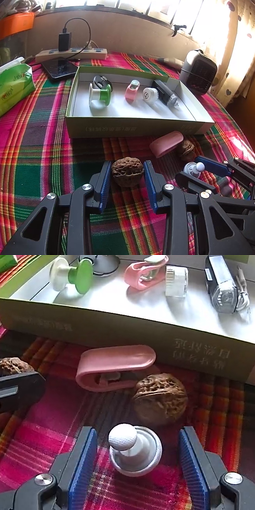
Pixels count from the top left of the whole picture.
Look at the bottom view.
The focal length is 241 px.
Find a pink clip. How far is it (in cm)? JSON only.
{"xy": [147, 270], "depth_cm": 20.6}
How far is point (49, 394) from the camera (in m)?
0.148
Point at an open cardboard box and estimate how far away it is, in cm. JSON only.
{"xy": [215, 352], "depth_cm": 13.5}
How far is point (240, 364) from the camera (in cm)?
13.5
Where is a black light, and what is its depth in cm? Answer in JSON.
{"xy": [221, 288], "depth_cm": 17.4}
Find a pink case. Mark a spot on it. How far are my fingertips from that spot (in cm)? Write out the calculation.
Where the fingertips would meet: pixel (137, 438), depth: about 12.9 cm
Pink case: pixel (116, 364), depth: about 13.2 cm
Forward = object depth - fingertip depth = 13.2 - 12.9 = 0.3 cm
Right of the fingertips: about -1.2 cm
Down from the fingertips: about -4.1 cm
Straight-line distance = sqrt(forward^2 + right^2 + down^2) = sqrt(0.3^2 + (-1.2)^2 + (-4.1)^2) = 4.3 cm
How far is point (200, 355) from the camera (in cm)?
14.1
